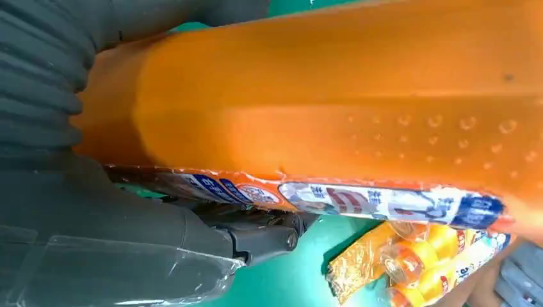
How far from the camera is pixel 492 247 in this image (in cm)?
45.7

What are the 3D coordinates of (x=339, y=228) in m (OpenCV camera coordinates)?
(0.085, 0.090, 0.345)

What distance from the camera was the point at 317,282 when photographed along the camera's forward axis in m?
0.376

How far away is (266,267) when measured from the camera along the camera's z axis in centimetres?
30.8

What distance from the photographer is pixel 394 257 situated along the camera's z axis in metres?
0.394

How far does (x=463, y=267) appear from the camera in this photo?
0.435 metres

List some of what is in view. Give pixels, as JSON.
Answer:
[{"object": "orange detergent bottle", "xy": [333, 109]}]

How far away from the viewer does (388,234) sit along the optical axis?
0.395m

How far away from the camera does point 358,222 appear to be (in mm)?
360

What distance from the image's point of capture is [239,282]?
0.296m
